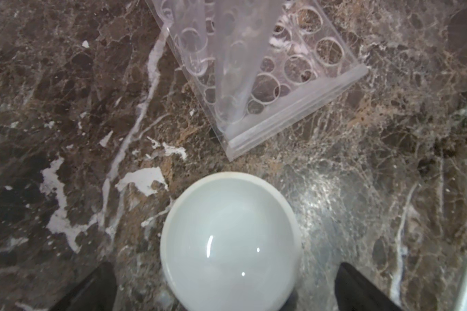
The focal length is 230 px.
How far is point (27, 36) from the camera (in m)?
0.15
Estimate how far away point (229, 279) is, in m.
0.11
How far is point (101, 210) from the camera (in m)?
0.13
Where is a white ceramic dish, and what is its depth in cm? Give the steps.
Location: (230, 250)
Endpoints: (165, 276), (297, 224)
Size in pixels = sqrt((297 - 165)^2 + (276 - 224)^2) = 142 px
True size ≈ 6.5 cm
Distance from the camera = focal length * true size / size in pixels = 230 * 6.5 / 142 = 10.5 cm
